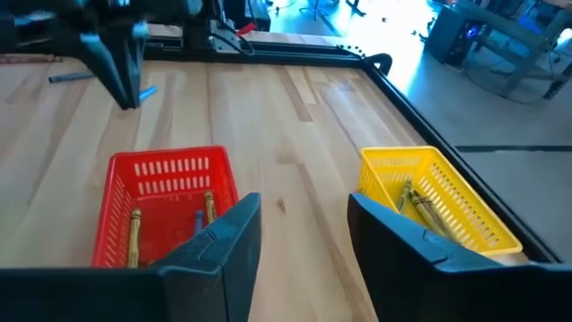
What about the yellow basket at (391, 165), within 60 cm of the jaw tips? Yes.
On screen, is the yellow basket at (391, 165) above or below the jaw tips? Above.
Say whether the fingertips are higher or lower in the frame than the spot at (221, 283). Higher.
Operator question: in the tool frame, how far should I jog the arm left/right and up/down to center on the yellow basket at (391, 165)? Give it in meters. 0.126 m right / 0.079 m down.
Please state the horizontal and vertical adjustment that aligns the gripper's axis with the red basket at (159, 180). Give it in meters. 0.145 m left / 0.073 m down.
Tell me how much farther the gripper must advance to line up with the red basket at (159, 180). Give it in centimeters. 18.9 cm.
